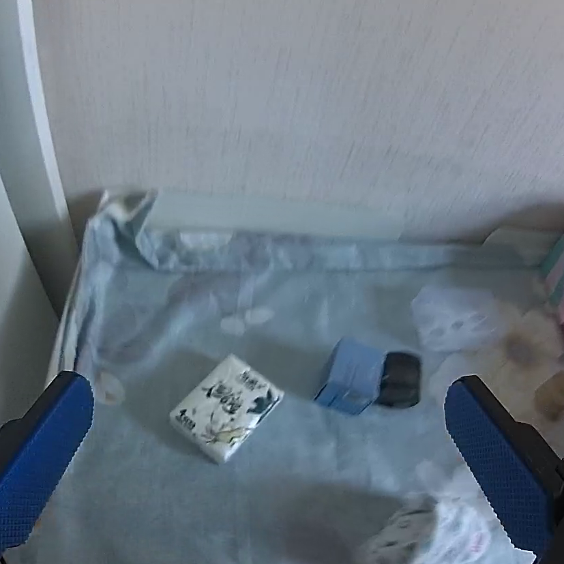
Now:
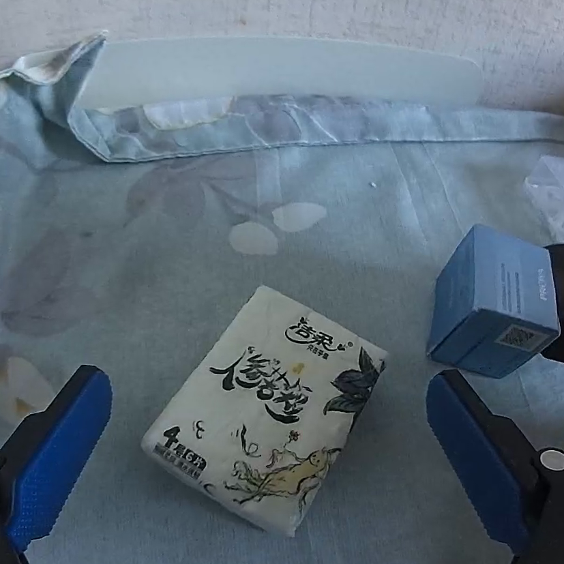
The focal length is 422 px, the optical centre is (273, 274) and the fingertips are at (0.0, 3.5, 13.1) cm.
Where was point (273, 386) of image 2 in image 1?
[227, 398]
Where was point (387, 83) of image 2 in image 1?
[332, 228]
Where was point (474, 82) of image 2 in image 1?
[394, 227]
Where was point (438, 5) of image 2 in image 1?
[370, 180]
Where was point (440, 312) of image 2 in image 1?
[321, 376]
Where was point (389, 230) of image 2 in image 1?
[308, 328]
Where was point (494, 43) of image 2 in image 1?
[413, 200]
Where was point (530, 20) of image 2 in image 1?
[442, 185]
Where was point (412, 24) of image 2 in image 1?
[351, 195]
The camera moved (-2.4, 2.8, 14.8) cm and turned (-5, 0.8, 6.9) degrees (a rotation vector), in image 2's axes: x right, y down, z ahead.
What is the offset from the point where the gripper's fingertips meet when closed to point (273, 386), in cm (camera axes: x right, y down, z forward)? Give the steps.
Same point in image 1: (227, 398)
Lens distortion: too large to triangulate
Depth ≈ 11.2 cm
Right of the camera = (x - centre x) · depth / focal length = (273 - 273) · 11.2 / 422 = 0.0 cm
Down from the camera = (y - centre y) · depth / focal length = (386 - 274) · 11.2 / 422 = 3.0 cm
Offset = (right, down, depth) - fingertips = (0.0, 3.0, 11.2) - (0.0, 3.5, 13.1) = (0.0, -0.5, -1.9) cm
Between the fingers? yes
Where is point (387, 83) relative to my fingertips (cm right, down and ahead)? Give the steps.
Same point in image 1: (332, 228)
Lens distortion: too large to triangulate
Depth ≈ 21.0 cm
Right of the camera ≈ 6.3 cm
Down from the camera ≈ -10.5 cm
Offset = (right, down, depth) - fingertips = (6.3, -10.5, 21.0) - (0.0, 3.5, 13.1) = (6.3, -14.0, 7.9) cm
Between the fingers? no
